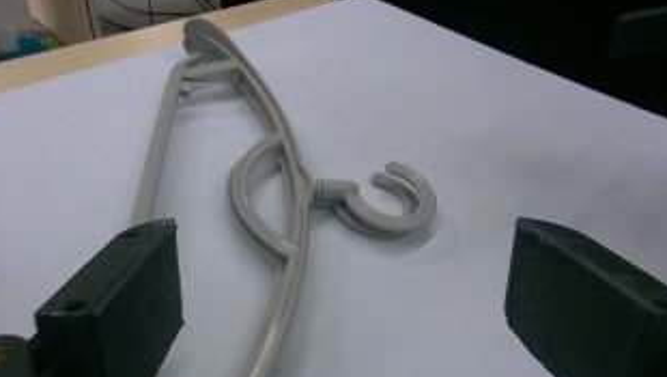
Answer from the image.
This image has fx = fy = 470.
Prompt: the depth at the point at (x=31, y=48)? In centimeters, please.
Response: about 169.5 cm

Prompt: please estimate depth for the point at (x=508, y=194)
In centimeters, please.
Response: about 36.3 cm

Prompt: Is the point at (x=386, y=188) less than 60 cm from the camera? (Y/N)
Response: Y

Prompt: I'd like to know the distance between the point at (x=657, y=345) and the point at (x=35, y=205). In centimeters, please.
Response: about 31.3 cm

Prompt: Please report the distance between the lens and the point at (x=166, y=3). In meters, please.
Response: about 2.114 m

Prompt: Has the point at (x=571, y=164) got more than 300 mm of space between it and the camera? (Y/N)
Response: Y

